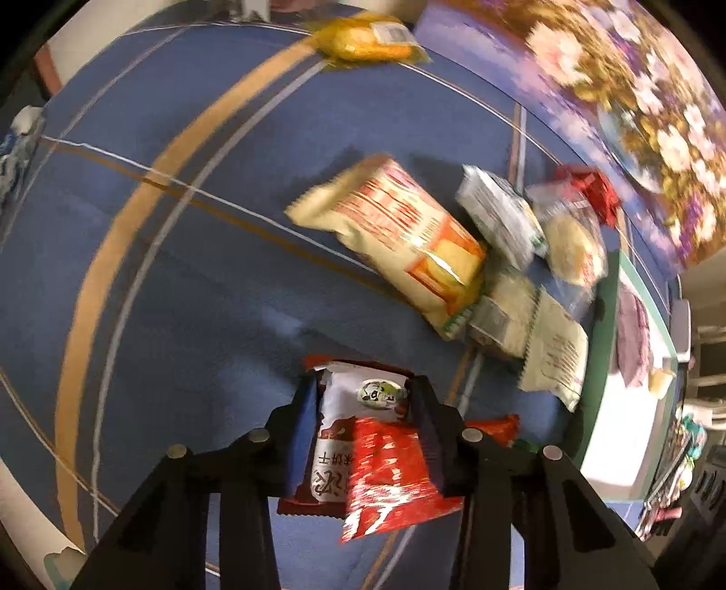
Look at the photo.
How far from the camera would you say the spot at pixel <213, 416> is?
The range from the camera to the spot at pixel <213, 416> is 11.9 centimeters.
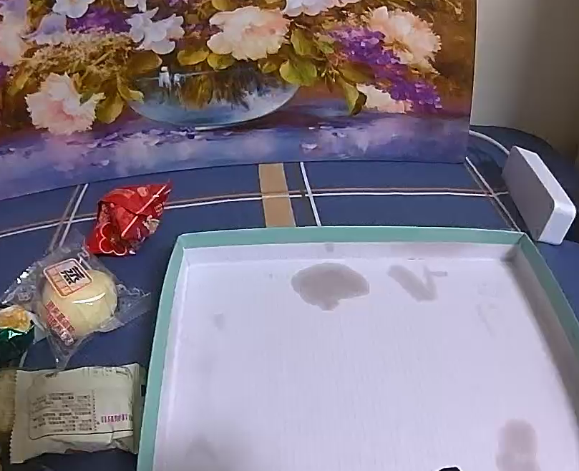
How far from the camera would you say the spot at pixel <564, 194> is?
The range from the camera to the spot at pixel <564, 194> is 37.4 centimeters.
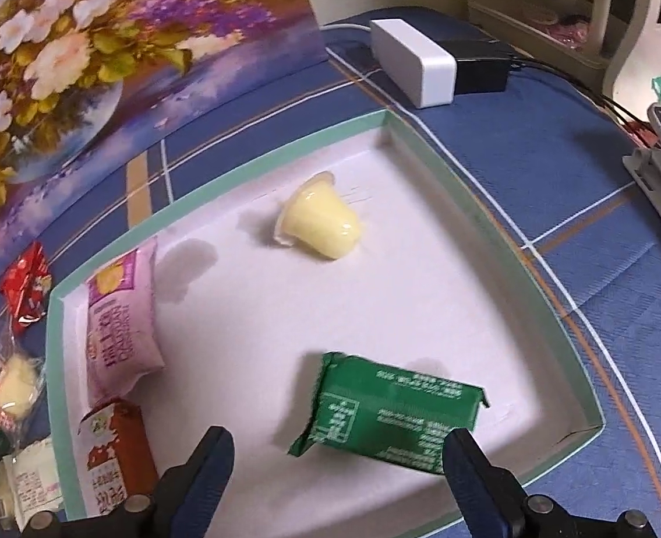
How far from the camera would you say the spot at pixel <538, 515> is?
The range from the camera to the spot at pixel <538, 515> is 5.4 centimeters.
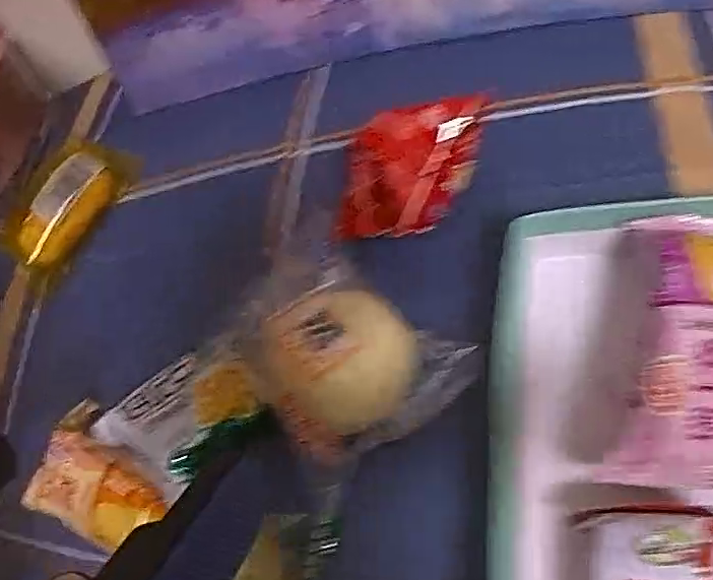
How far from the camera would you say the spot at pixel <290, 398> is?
The range from the camera to the spot at pixel <290, 398> is 22.4 centimeters.
